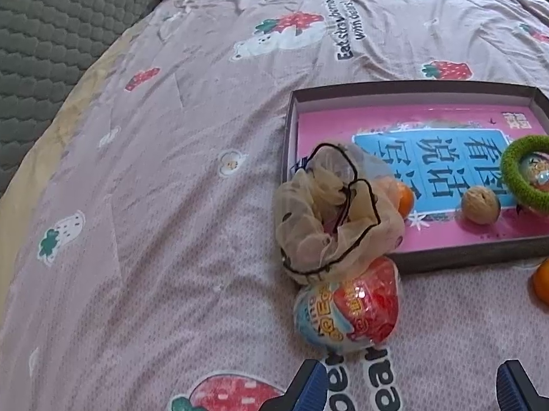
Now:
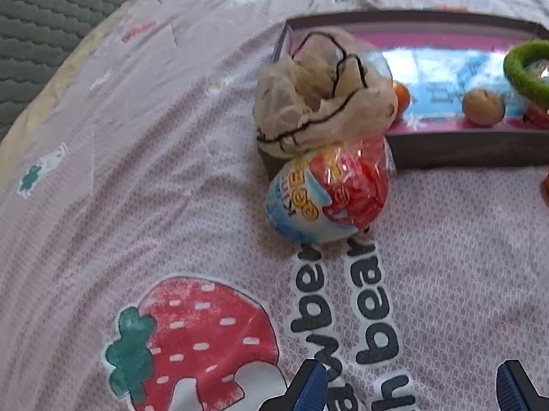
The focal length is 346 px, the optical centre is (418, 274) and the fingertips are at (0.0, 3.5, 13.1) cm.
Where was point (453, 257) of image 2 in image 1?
[450, 361]
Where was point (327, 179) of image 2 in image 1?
[349, 313]
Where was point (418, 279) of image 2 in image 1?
[422, 380]
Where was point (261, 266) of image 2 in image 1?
[293, 366]
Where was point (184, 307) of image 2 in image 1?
[232, 401]
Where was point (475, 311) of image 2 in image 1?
[467, 404]
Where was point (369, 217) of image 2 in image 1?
[383, 335]
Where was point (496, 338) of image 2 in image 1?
out of view
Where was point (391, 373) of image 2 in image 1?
out of view
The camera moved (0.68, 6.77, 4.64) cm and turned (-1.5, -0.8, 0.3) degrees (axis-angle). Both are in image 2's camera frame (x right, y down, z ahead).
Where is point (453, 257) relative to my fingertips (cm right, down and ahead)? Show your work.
Match in image 1: (450, 361)
Lens distortion: small
Corrected for the turn = (450, 361) rotated by (1.5, 0.8, -0.3) degrees = (455, 351)
Parallax in y = 351 - 257 = 94 px
Pixels from centre = 351 - 274 = 77 px
Depth = (focal length × move down - pixels from centre × move ahead) / parallax = (346 × 6.77 - 77 × 4.64) / 94 = (2342.42 - 357.28) / 94 = 1985.14 / 94 = 21.1 cm
Right of the camera = (x - centre x) × depth / focal length = (453 - 418) × 21.1 / 346 = 2.1 cm
Down from the camera = (y - centre y) × depth / focal length = (257 - 274) × 21.1 / 346 = -1.0 cm
Offset = (right, down, depth) - fingertips = (2.1, -1.0, 21.1) - (0.0, 3.5, 13.1) = (2.1, -4.5, 8.0) cm
Between the fingers? no
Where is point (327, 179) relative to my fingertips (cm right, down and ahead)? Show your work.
Match in image 1: (349, 313)
Lens distortion: small
Corrected for the turn = (349, 313) rotated by (1.5, 0.8, -0.3) degrees = (354, 304)
Parallax in y = 304 - 179 = 125 px
Pixels from centre = 304 - 274 = 30 px
Depth = (focal length × move down - pixels from centre × move ahead) / parallax = (346 × 6.77 - 30 × 4.64) / 125 = (2342.42 - 139.2) / 125 = 2203.22 / 125 = 17.6 cm
Right of the camera ≈ -4.9 cm
Down from the camera ≈ -5.1 cm
Offset = (right, down, depth) - fingertips = (-4.9, -5.1, 17.6) - (0.0, 3.5, 13.1) = (-4.9, -8.6, 4.5) cm
Between the fingers? no
